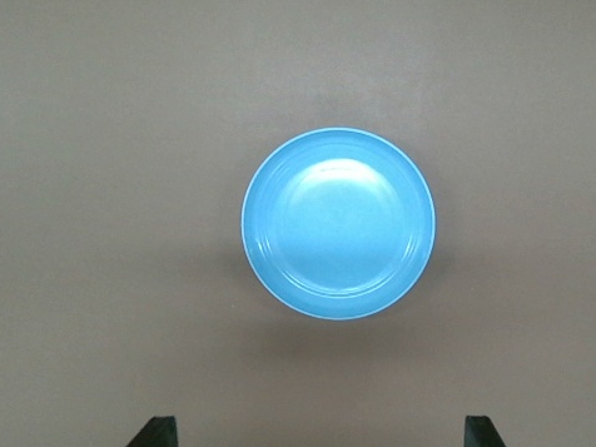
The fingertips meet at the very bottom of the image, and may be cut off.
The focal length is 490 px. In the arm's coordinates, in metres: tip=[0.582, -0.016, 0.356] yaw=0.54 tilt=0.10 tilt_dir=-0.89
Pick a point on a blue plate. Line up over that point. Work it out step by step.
Blue plate: pixel (339, 215)
Going straight down, the gripper lands at: (338, 239)
Error right in the picture ≈ 0.002 m
Error up in the picture ≈ 0.025 m
Picture right, in the arm's axes = (cos(yaw), sin(yaw)) = (cos(0.54), sin(0.54)) = (0.858, 0.514)
Picture up, in the arm's axes = (-sin(yaw), cos(yaw)) = (-0.514, 0.858)
Move = error right × picture right + error up × picture up = 0.002 × (0.858, 0.514) + 0.025 × (-0.514, 0.858) = (-0.011, 0.022) m
Target = tip + move = (0.582, -0.016) + (-0.011, 0.022) = (0.571, 0.006) m
Length of the move = √((-0.011)² + 0.022²) = 0.025 m
Lined up before moving (within 0.02 m)? 0.025 ≥ 0.02, so no
